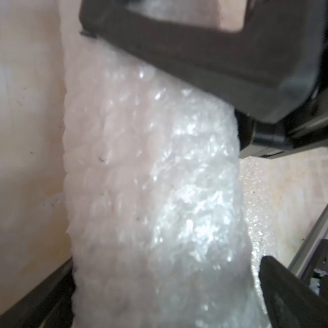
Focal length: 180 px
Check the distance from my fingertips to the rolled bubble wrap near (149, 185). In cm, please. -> 5.5 centimetres.
